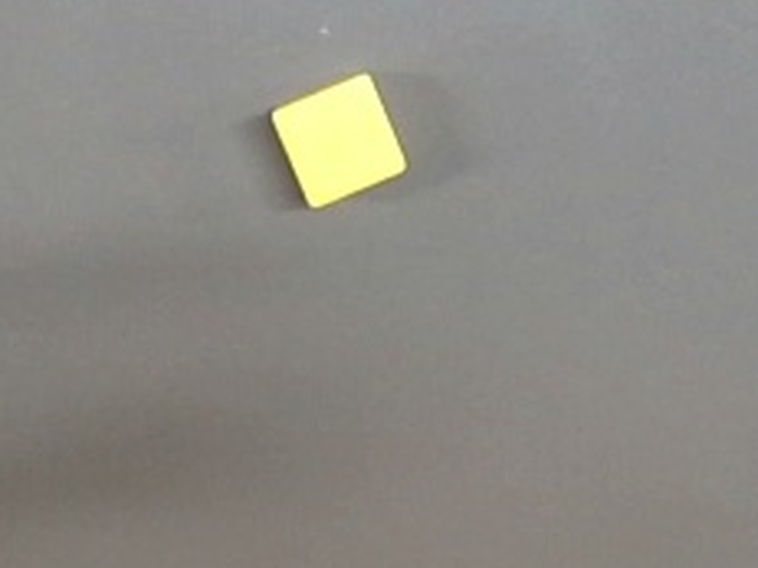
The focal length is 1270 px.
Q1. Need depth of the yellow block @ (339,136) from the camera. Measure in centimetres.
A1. approx. 61.1 centimetres

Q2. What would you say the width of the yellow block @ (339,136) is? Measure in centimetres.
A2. approx. 5.2 centimetres

